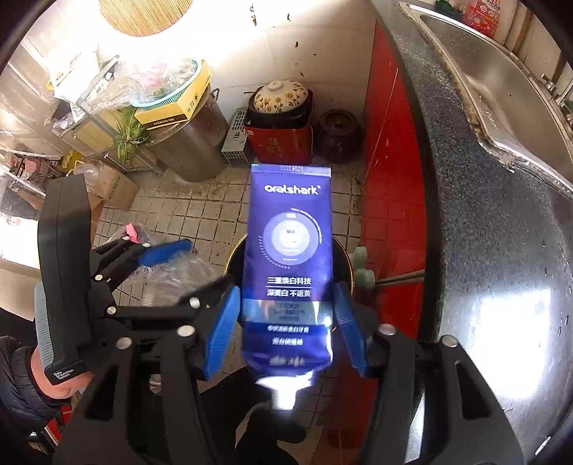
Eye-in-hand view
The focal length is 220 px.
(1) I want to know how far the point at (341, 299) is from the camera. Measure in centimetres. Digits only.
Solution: 10.6
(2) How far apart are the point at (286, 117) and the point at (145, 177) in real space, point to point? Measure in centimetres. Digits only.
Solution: 102.4
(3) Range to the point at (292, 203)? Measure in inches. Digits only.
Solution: 5.2
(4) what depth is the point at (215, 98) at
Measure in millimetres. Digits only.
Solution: 819
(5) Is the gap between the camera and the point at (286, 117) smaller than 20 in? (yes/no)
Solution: no
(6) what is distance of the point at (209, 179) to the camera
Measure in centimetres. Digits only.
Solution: 106.9
